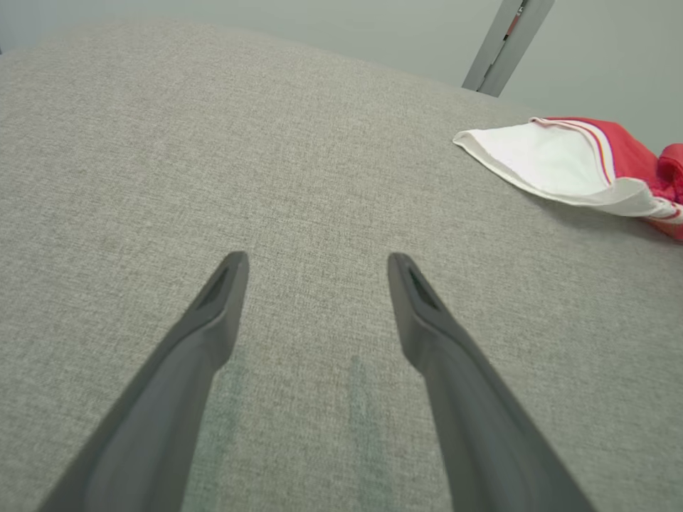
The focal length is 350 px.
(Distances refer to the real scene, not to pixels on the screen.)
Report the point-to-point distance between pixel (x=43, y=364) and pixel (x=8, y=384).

1.2 centimeters

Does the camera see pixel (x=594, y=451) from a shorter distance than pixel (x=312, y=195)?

yes

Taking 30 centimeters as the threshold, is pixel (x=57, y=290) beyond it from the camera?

no

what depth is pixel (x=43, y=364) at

11.1 centimeters

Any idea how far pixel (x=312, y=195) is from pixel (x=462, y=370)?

13.9 centimeters

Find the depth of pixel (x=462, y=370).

7.0 centimeters

